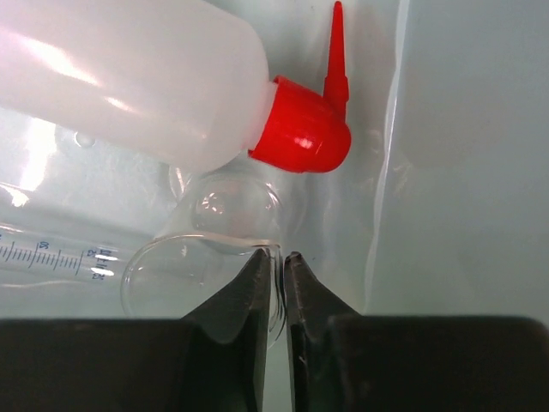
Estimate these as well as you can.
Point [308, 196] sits 7.6 in from the camera.
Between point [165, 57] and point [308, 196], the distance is 4.0 in.
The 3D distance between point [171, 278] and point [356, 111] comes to 4.8 in.
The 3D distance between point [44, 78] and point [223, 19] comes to 2.3 in.
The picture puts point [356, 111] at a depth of 6.4 in.
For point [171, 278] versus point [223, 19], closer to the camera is point [223, 19].
